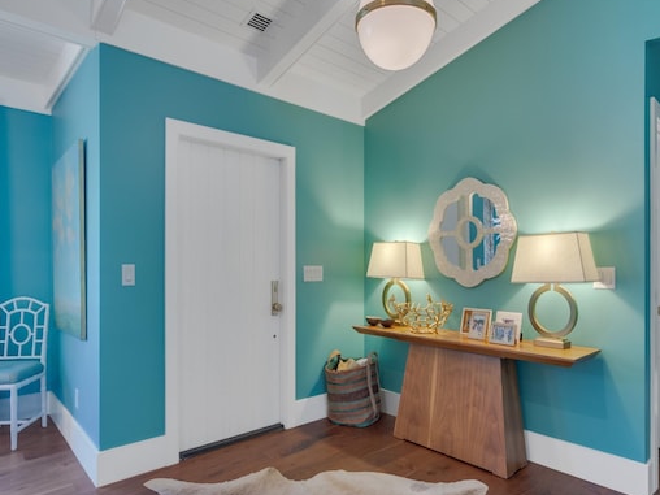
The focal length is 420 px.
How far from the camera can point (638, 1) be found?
92.9 inches

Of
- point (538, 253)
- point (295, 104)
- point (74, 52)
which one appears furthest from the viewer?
point (295, 104)

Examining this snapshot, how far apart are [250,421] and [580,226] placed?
2641mm

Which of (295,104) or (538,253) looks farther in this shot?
(295,104)

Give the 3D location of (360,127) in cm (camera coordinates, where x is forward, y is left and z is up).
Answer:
(392, -28, 108)

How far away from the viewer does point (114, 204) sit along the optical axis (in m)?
2.57

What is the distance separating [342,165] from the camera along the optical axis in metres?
3.75

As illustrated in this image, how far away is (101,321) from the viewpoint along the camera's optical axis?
2.49 meters

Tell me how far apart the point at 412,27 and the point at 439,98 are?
1.89 meters

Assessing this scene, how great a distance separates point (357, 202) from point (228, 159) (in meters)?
1.25

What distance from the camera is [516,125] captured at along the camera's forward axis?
9.36 ft

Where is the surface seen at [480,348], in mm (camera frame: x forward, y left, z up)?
(2530, -918, -622)

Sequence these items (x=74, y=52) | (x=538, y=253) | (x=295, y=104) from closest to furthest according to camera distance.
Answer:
1. (x=538, y=253)
2. (x=74, y=52)
3. (x=295, y=104)

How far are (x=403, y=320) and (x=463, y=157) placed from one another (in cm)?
132

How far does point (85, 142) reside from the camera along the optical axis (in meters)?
2.76

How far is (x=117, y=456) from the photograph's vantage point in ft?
8.11

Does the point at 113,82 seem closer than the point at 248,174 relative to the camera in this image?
Yes

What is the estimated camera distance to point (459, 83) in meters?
3.21

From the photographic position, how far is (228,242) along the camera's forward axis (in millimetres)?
3074

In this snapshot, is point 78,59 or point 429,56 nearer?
point 78,59

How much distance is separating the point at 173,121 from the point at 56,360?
2331 mm

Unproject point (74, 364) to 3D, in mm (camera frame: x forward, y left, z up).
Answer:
(2993, 1791, -827)

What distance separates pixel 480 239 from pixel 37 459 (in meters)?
3.32
